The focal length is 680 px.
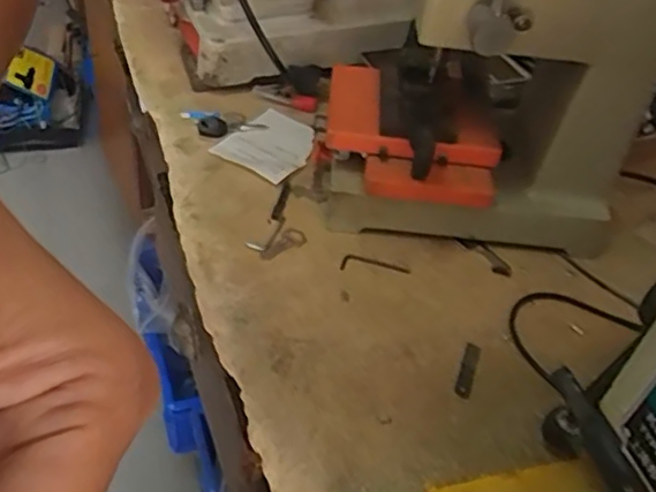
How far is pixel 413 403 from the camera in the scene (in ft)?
1.570

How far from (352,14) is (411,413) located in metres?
0.460

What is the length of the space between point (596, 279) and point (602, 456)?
0.271 metres

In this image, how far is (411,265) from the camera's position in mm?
576

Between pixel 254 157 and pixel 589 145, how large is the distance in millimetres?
288

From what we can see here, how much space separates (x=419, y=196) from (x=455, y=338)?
11.4 centimetres

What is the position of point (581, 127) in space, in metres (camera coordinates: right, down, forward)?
(0.192, -0.092, 0.543)

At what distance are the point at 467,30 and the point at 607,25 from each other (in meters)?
0.099

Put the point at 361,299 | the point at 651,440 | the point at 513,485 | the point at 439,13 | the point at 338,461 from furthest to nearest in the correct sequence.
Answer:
the point at 361,299 → the point at 439,13 → the point at 338,461 → the point at 513,485 → the point at 651,440

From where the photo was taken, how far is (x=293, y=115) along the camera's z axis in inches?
27.54

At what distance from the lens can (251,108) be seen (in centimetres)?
69.7

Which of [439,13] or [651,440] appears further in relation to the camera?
[439,13]

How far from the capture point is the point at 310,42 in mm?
723

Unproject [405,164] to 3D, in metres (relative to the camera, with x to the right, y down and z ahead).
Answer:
(0.060, -0.067, 0.553)

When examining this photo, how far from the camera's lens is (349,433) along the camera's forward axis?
454mm

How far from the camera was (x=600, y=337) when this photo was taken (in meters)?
0.542

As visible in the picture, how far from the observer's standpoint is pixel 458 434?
18.41 inches

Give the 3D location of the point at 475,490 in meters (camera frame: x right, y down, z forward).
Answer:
(0.074, 0.124, 0.364)

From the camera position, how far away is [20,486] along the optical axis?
0.102 m

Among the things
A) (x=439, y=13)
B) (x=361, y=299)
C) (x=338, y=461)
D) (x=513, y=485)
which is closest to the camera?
(x=513, y=485)

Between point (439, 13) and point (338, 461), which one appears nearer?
point (338, 461)

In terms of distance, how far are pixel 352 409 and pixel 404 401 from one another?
0.037 metres
